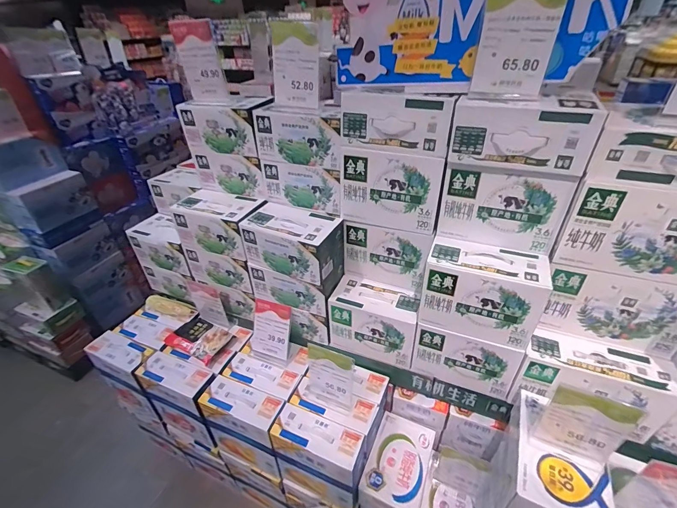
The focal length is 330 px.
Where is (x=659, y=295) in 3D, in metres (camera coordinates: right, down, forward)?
(0.780, 0.100, 0.805)

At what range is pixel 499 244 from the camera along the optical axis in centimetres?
90.0

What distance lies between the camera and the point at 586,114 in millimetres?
661

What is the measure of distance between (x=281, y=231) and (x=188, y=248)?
0.538m

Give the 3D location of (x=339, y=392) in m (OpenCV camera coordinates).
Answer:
(0.004, 0.461, 1.099)

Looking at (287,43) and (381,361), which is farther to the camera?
(381,361)

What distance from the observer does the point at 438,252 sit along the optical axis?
2.919 ft

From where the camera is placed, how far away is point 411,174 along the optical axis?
905 millimetres

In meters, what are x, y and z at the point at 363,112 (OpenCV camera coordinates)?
(0.066, -0.375, 0.878)

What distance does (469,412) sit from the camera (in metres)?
1.148

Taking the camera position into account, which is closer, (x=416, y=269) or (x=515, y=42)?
(x=515, y=42)

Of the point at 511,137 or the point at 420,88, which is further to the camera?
the point at 420,88

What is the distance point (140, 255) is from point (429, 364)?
1452 millimetres

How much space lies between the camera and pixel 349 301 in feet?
3.647

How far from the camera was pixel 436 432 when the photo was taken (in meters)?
1.224

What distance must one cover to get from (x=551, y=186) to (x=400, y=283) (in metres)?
0.522

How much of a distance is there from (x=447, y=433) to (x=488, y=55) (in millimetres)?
1199

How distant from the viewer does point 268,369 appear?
126.2 centimetres

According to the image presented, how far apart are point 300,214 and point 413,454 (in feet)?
3.025

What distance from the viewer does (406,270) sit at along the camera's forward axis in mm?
1098

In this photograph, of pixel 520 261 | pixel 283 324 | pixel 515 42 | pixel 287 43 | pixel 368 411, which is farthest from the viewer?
pixel 283 324

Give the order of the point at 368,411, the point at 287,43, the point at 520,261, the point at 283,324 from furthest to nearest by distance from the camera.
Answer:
the point at 283,324 > the point at 368,411 > the point at 287,43 > the point at 520,261

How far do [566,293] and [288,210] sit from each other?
89.3 centimetres
